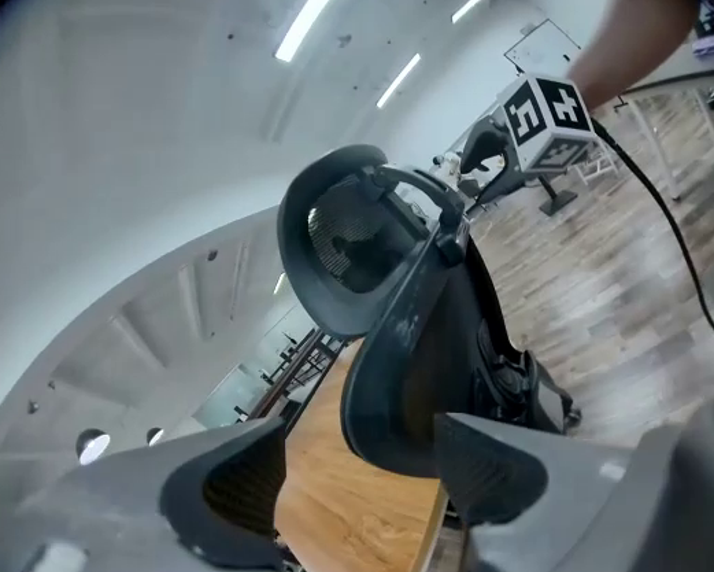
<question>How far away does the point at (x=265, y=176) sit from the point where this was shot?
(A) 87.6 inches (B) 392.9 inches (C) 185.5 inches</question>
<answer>A</answer>
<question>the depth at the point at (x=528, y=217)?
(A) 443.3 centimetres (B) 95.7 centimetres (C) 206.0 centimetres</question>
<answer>C</answer>
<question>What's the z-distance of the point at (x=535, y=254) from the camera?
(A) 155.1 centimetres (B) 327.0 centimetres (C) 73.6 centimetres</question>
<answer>A</answer>
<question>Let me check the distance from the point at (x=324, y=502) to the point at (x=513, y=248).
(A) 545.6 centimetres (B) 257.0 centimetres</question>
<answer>B</answer>
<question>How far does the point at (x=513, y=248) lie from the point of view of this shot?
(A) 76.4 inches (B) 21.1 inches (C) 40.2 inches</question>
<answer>A</answer>
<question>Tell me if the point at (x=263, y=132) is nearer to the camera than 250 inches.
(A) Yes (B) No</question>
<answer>A</answer>
